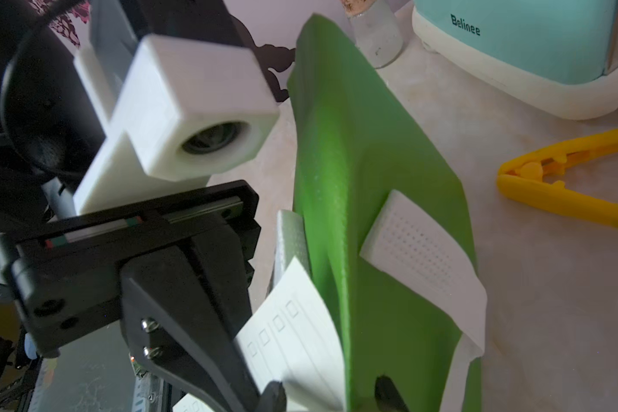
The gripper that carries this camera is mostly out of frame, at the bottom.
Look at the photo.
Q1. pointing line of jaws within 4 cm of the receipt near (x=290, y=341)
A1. Yes

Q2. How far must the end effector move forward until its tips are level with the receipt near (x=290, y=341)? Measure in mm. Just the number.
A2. 7

